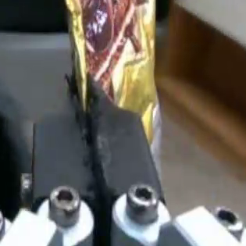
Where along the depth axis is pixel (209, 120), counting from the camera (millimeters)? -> I'd estimate 1279 millimeters.
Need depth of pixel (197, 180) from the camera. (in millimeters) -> The camera is 1134 millimeters from pixel (197, 180).
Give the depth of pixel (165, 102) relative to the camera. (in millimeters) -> Somewhere near 1357 millimeters.
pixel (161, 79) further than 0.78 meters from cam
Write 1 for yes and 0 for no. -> 1
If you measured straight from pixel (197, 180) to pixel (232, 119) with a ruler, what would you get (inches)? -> roughly 10.7 inches
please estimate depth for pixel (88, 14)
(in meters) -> Looks like 0.133 meters.
